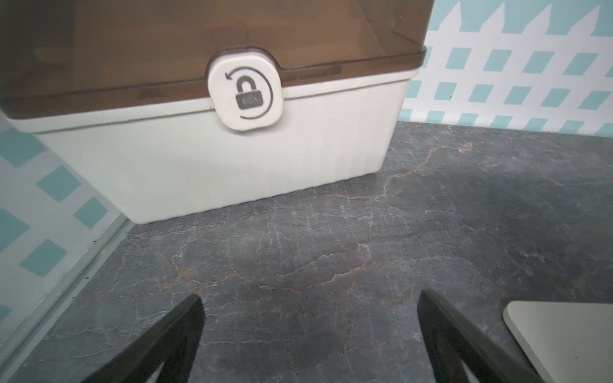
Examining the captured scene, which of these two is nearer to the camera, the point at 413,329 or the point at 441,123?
the point at 413,329

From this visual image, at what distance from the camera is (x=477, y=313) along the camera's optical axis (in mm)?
185

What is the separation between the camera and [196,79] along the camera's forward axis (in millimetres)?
149

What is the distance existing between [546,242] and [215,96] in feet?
1.14

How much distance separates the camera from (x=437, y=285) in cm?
20.0

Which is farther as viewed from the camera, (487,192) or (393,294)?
(487,192)

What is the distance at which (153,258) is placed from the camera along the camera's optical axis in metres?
0.22

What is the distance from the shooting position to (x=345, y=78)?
17.6 cm

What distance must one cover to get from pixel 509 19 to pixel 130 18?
1.521ft

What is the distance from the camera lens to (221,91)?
5.82 inches

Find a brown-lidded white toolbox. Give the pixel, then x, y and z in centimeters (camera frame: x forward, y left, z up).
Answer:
(231, 158), at (20.5, 7.4, 2.4)

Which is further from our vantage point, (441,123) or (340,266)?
(441,123)

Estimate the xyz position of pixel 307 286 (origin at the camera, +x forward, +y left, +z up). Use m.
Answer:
(0.201, 0.002, -0.088)

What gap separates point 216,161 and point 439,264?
0.779ft

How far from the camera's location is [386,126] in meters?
0.23

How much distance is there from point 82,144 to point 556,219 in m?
0.47

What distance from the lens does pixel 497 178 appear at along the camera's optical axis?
0.29 meters

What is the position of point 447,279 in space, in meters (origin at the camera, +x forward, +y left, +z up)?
(0.204, -0.131, -0.083)
